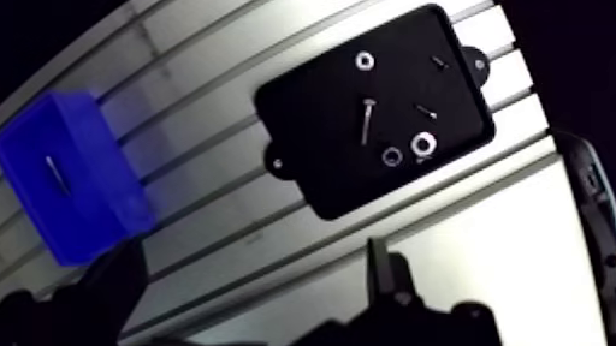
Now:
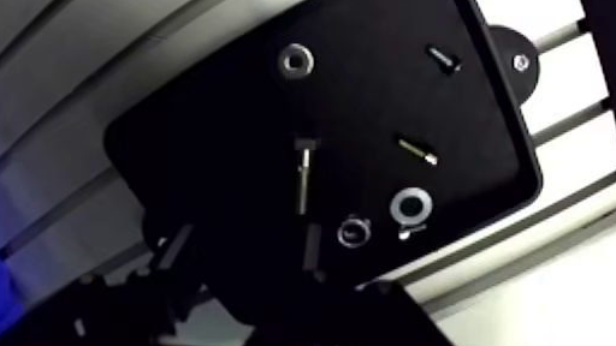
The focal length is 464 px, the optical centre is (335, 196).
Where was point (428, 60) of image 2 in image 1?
[430, 63]
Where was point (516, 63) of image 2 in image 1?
[477, 64]
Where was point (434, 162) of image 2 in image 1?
[435, 117]
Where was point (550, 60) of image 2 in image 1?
[497, 64]
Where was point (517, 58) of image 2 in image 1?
[477, 61]
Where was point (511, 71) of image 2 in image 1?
[474, 69]
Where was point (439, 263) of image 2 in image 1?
[440, 186]
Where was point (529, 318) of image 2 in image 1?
[500, 228]
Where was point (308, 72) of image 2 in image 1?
[371, 67]
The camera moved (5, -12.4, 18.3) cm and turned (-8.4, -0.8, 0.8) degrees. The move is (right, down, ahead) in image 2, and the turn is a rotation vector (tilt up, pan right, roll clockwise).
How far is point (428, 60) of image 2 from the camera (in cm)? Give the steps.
Same point in image 1: (430, 63)
Lens distortion: too large to triangulate
Depth by eye ~ 22.1 cm
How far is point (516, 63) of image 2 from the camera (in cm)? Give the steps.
Same point in image 1: (477, 64)
Lens distortion: too large to triangulate
Depth by eye ~ 21.4 cm
